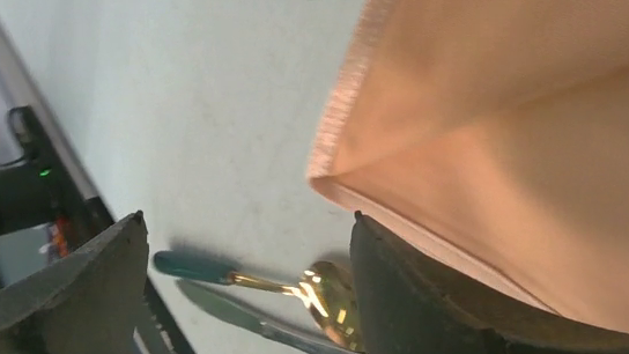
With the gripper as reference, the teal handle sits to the left.
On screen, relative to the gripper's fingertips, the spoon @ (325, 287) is lower.
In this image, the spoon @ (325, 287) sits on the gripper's right.
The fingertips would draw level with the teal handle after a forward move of 3.0 in.
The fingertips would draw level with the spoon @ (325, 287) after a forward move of 0.7 in.
